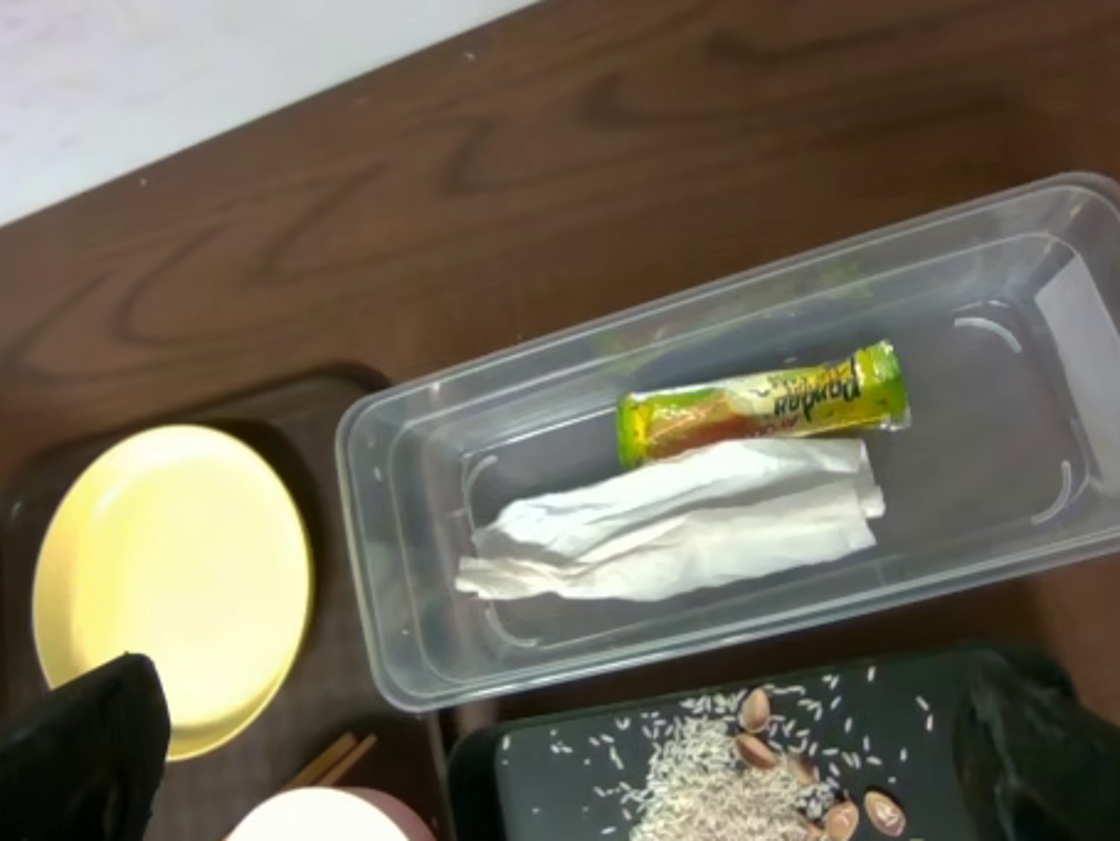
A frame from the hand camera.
[request] Which vertical edge of the frame is not the closest one to the yellow plate at (176, 558), right or left?
Options: left | right
[reply] right
[request] If I poke the yellow-green wrapper on its right side, will it slide toward the centre of the photo?
Options: no | yes
[reply] yes
[request] Measuring x from the photo's centre, increasing to the left, is the white napkin at (746, 509)'s horizontal error positive or negative?
Options: negative | positive
[reply] negative
